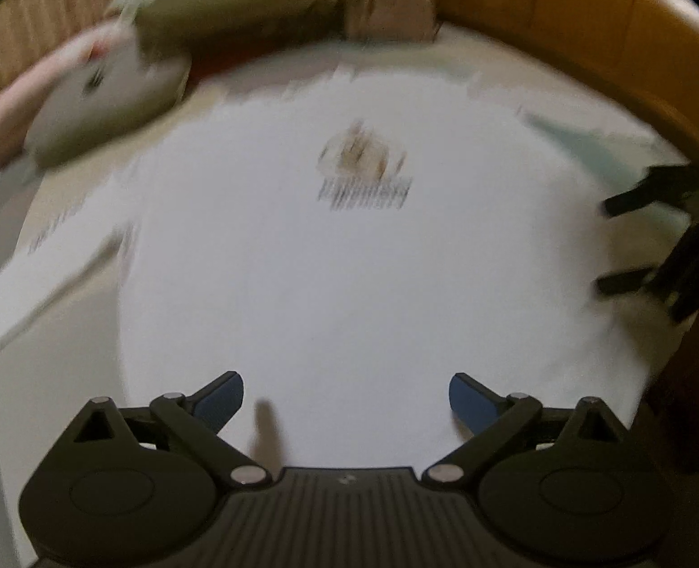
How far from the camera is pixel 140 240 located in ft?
0.817

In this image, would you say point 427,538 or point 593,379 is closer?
point 427,538

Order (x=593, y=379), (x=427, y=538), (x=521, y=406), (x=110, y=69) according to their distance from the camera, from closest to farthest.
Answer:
(x=427, y=538) < (x=521, y=406) < (x=593, y=379) < (x=110, y=69)

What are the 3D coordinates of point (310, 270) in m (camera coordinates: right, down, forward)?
(-0.026, -0.009, 0.223)

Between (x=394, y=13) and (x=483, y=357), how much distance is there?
0.724 m

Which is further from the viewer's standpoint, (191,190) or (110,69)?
(110,69)

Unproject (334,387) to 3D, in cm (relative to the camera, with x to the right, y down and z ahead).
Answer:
(-0.8, 5.6, 17.7)

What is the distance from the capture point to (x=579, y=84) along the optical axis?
52.9 centimetres

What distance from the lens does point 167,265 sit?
0.231 meters

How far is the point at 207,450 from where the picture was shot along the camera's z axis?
6.6 cm

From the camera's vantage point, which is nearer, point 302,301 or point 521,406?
point 521,406

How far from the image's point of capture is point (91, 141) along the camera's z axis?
0.369m

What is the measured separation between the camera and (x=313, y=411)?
169 millimetres

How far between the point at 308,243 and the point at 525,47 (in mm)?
837

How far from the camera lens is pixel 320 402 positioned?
17.2 centimetres

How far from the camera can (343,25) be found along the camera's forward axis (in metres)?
0.576

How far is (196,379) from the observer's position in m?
0.180

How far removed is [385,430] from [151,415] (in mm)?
118

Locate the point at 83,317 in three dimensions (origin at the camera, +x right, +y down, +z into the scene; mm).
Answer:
(-214, 24, 206)

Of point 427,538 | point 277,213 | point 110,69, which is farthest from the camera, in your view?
point 110,69

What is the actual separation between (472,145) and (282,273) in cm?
24.1

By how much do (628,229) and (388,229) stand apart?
0.255 metres

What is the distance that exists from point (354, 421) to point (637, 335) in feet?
0.731
